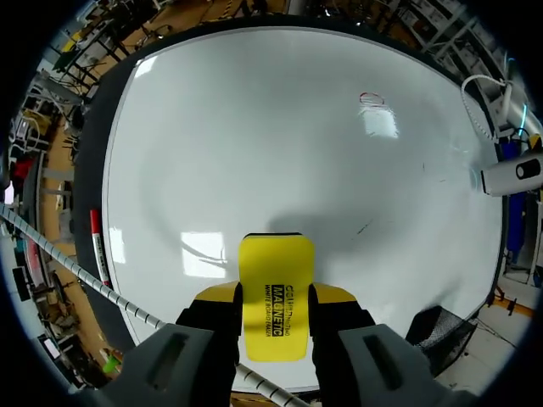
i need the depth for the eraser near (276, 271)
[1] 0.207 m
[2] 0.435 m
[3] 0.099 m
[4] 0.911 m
3
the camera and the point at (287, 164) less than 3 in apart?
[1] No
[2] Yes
1
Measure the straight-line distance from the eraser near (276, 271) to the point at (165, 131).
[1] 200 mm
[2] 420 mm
1
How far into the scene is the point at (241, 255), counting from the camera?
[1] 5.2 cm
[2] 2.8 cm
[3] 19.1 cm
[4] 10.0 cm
4
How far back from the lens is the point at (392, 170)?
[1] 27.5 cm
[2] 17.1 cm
2
